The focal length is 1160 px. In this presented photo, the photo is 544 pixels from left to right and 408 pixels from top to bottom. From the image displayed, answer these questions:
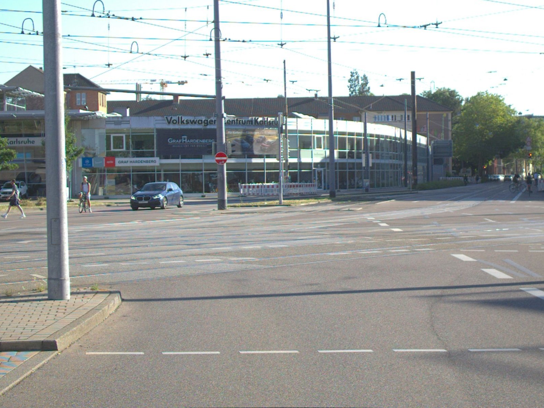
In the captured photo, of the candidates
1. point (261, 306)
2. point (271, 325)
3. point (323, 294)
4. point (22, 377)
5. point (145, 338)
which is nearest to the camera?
point (22, 377)

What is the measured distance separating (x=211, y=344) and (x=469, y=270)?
9.18 meters

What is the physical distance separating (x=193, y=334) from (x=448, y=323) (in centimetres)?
299

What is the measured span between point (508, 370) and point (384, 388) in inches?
59.6

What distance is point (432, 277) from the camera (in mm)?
18244

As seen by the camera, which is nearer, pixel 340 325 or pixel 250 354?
pixel 250 354

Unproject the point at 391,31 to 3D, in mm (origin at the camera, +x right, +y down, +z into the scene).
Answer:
(3319, -4770, 32339)

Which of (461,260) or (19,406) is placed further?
(461,260)

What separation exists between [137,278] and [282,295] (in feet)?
10.4

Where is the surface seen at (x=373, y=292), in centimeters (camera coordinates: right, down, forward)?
(142, 122, 1622)

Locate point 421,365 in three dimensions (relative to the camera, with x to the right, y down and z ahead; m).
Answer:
(1.26, 1.35, 9.84)

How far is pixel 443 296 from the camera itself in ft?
51.8

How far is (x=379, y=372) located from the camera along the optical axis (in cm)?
950

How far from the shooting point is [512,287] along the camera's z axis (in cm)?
1701

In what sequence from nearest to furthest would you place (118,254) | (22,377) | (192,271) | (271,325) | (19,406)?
(19,406) → (22,377) → (271,325) → (192,271) → (118,254)

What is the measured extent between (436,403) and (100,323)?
15.7ft

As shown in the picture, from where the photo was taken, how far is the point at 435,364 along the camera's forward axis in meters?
10.00

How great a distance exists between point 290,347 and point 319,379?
178 cm

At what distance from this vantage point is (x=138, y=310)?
13628 mm

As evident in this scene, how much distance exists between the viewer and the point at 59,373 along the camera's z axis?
368 inches

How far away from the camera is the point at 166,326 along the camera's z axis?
1238 centimetres

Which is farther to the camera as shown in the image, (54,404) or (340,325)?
(340,325)

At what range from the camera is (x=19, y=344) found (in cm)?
1023
